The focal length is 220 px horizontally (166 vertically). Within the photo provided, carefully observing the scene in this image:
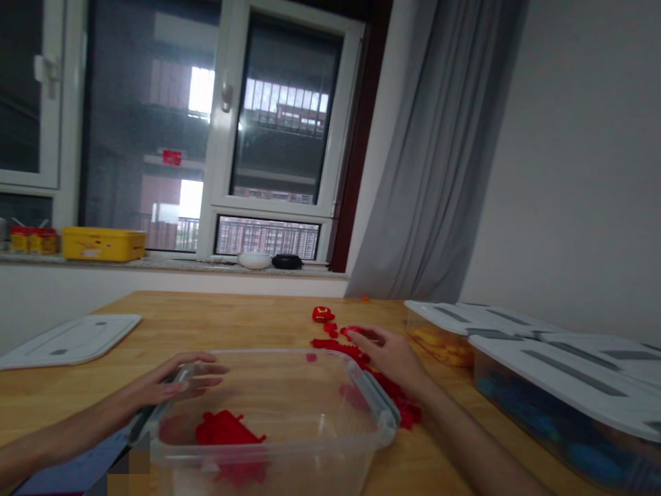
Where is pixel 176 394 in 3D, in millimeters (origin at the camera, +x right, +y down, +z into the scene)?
(-159, 202, 208)

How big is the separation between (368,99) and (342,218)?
0.684 meters

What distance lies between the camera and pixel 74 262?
0.691 m

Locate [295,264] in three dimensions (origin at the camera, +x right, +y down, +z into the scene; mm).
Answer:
(-160, 99, 985)

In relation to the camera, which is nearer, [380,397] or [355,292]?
[380,397]

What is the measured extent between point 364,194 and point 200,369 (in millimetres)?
957

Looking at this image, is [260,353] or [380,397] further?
[260,353]

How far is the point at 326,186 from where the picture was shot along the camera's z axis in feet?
3.556

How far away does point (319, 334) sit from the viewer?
0.614 meters

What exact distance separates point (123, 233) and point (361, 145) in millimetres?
1083

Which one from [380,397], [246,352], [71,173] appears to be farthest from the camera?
[71,173]

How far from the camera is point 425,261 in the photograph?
1.075 metres

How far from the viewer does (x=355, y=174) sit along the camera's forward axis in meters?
1.003

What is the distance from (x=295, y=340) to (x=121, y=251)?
752 millimetres

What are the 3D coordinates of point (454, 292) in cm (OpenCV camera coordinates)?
(57.6, 28.3, 112.6)

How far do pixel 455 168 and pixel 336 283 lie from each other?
2.745 ft

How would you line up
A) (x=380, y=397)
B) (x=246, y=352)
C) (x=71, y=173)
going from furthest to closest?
(x=71, y=173) → (x=246, y=352) → (x=380, y=397)

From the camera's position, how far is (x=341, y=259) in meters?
1.021

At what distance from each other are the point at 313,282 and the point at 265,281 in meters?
0.214

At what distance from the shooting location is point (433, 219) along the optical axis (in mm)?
1031

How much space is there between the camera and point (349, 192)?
1.018 m

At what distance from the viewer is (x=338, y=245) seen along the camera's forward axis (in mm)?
1018

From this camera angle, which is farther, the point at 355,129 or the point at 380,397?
the point at 355,129
